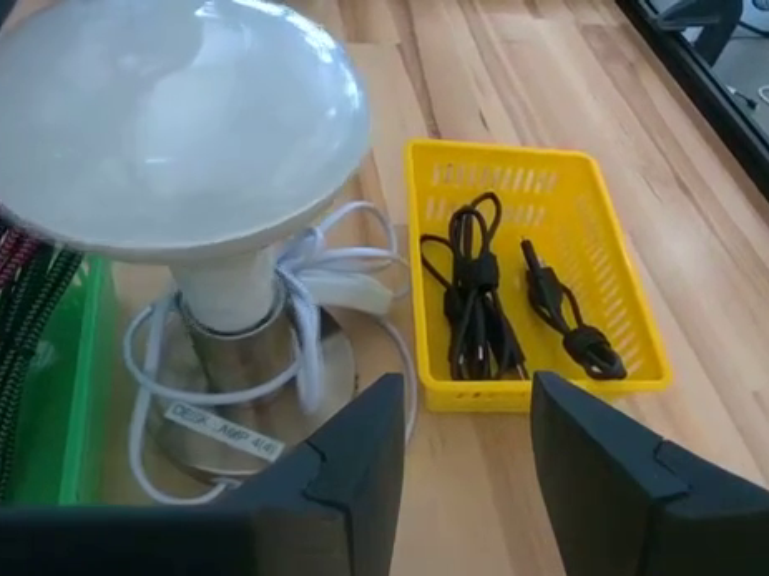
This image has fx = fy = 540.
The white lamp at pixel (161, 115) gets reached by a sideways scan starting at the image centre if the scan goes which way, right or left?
Left.

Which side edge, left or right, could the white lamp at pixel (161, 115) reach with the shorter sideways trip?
Left.

